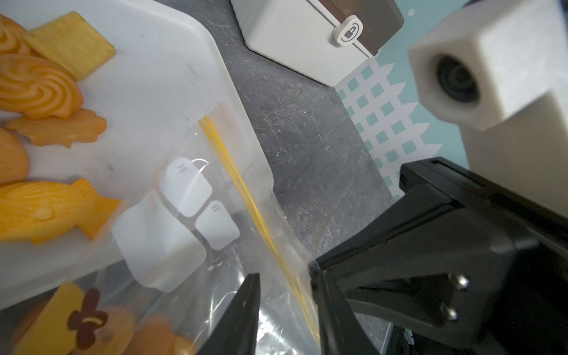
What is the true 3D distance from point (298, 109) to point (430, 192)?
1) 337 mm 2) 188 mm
1) 337 mm
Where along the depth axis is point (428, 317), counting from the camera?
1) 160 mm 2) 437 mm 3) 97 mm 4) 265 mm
3) 97 mm
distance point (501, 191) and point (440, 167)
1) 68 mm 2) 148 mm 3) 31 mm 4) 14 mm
3) 31 mm
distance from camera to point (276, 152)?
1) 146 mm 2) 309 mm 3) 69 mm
2) 309 mm
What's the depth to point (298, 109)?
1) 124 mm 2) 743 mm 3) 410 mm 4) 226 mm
3) 410 mm
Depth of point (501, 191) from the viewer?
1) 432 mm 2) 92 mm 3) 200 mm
2) 92 mm
